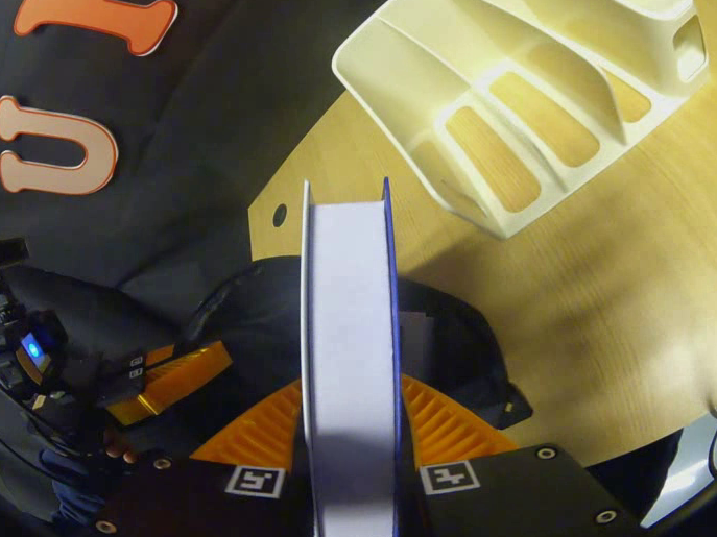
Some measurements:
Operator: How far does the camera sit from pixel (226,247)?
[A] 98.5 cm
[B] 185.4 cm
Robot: [A]
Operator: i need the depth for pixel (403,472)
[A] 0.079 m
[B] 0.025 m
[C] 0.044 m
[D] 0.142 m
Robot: [A]
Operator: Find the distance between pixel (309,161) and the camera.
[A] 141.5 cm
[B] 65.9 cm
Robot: [B]
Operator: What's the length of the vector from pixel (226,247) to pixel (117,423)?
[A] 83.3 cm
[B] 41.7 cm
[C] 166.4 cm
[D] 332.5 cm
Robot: [A]
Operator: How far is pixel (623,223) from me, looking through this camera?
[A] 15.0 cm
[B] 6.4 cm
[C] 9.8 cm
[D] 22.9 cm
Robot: [D]
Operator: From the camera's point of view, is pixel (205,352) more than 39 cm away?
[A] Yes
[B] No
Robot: [B]
